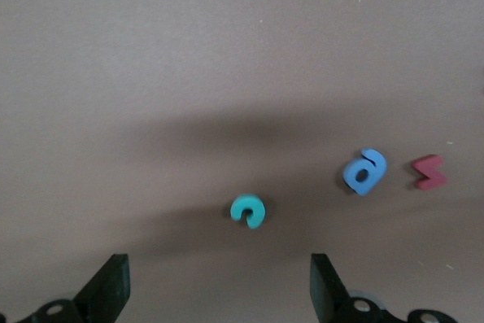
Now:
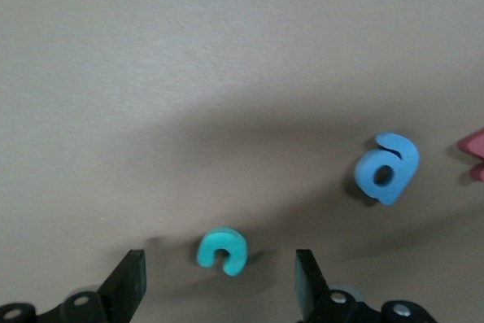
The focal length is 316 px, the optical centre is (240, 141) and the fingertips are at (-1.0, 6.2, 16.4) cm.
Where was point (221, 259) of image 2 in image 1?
[245, 215]
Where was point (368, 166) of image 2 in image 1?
[354, 168]
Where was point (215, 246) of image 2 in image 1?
[244, 205]
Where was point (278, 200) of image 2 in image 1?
[290, 180]
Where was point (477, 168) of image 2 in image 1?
[419, 180]
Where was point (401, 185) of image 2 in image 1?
[372, 183]
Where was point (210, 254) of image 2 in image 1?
[240, 210]
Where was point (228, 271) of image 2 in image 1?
[250, 225]
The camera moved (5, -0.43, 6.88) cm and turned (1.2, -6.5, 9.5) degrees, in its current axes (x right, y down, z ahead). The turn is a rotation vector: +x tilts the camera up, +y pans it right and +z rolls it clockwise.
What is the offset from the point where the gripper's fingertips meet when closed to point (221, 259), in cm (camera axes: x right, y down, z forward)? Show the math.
Match in image 1: (245, 215)
Lens distortion: small
Without the rotation = (245, 215) rotated by (-1.2, 6.5, -9.5) degrees = (294, 218)
Disparity in x = 294 - 221 = 73 px
Pixels from centre = 294 - 240 = 54 px
Depth = (focal length * move right - pixels from centre * move ahead) / disparity = (316 * 5 - 54 * 6.88) / 73 = (1580 - 371.52) / 73 = 1208.48 / 73 = 16.6 cm
Right of the camera = (x - centre x) * depth / focal length = (221 - 240) * 16.6 / 316 = -1.0 cm
Down from the camera = (y - centre y) * depth / focal length = (259 - 141) * 16.6 / 316 = 6.2 cm
Offset = (right, down, depth) - fingertips = (-1.0, 6.2, 16.6) - (-1.0, 6.2, 16.4) = (0.0, 0.0, 0.2) cm
Would the fingertips close on that exact spot? yes
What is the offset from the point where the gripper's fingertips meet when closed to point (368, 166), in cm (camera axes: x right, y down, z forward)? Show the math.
Match in image 1: (354, 168)
Lens distortion: small
Without the rotation = (354, 168) rotated by (-1.2, 6.5, -9.5) degrees = (400, 153)
Disparity in x = 400 - 368 = 32 px
Pixels from centre = 400 - 240 = 160 px
Depth = (focal length * move right - pixels from centre * move ahead) / disparity = (316 * 5 - 160 * 6.88) / 32 = (1580 - 1100.8) / 32 = 479.2 / 32 = 15.0 cm
Right of the camera = (x - centre x) * depth / focal length = (368 - 240) * 15.0 / 316 = 6.1 cm
Down from the camera = (y - centre y) * depth / focal length = (166 - 141) * 15.0 / 316 = 1.2 cm
Offset = (right, down, depth) - fingertips = (6.1, 1.2, 15.0) - (-1.0, 6.2, 16.4) = (7.1, -5.0, -1.4) cm
Would the fingertips close on that exact spot? no
